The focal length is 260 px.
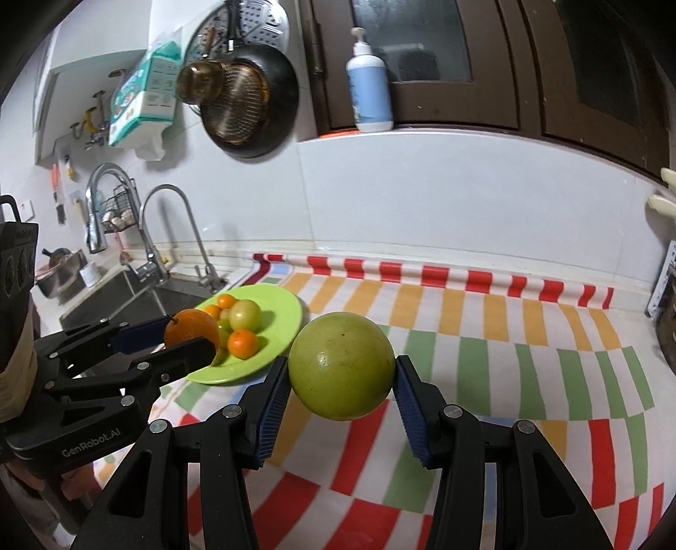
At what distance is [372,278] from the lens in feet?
1.496

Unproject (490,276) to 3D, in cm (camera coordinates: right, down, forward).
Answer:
(23.2, -2.4, 35.9)

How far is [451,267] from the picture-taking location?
1.265 feet

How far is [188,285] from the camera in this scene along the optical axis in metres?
0.580

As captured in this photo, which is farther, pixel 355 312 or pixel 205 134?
pixel 205 134

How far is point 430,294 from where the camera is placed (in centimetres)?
39.9

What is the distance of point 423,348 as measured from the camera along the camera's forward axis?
30.8 cm

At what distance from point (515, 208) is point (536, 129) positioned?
0.515ft

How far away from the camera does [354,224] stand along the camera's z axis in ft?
1.431

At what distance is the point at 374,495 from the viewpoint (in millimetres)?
170

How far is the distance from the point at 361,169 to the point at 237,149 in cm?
23.5

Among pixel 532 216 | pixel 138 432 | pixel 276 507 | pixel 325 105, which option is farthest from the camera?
pixel 325 105

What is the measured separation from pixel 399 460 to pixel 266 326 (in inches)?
10.42

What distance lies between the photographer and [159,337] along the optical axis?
149mm

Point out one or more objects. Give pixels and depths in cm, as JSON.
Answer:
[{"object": "plate", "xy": [283, 313], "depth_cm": 38.7}, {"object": "large green apple", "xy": [342, 366], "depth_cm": 9.3}, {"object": "orange", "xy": [190, 332], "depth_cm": 13.8}]

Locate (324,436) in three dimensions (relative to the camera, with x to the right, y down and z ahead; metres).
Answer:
(-0.017, 0.142, 0.226)

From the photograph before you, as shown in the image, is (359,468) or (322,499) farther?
(359,468)

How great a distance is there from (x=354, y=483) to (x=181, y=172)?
27.78 inches
